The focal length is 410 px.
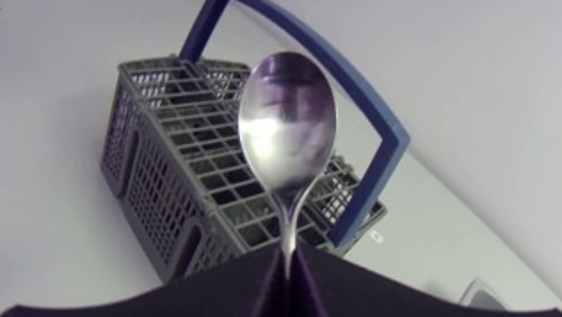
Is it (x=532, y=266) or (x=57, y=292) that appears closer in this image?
(x=57, y=292)

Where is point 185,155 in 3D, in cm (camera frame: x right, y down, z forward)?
(-6.6, -0.2, 27.4)

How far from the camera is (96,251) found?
1.026 ft

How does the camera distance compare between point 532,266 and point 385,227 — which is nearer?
point 385,227

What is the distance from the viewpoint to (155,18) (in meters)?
0.698

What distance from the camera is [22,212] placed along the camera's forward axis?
30.1 centimetres

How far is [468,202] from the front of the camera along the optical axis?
68.1cm

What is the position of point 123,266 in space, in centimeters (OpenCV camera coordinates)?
(-13.3, 9.1, 31.5)

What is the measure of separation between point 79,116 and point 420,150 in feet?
1.893

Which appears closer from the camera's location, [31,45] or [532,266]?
[31,45]

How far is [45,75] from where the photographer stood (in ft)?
1.461

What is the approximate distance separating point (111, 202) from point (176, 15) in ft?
1.665

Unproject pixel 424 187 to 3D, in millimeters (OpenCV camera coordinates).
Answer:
(239, 50, 648)

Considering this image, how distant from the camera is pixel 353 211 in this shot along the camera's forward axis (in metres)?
0.255

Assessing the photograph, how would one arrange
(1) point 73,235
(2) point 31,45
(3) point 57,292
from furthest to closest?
(2) point 31,45 → (1) point 73,235 → (3) point 57,292

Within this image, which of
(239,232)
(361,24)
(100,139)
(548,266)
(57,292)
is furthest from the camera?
(361,24)

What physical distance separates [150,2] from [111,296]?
0.632 meters

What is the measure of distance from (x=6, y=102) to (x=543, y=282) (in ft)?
2.864

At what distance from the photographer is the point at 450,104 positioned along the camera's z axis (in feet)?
2.179

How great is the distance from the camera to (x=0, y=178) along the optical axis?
12.26 inches

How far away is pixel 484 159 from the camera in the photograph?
2.118 ft

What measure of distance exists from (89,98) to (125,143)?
6.94 inches

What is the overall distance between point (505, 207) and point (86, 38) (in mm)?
751
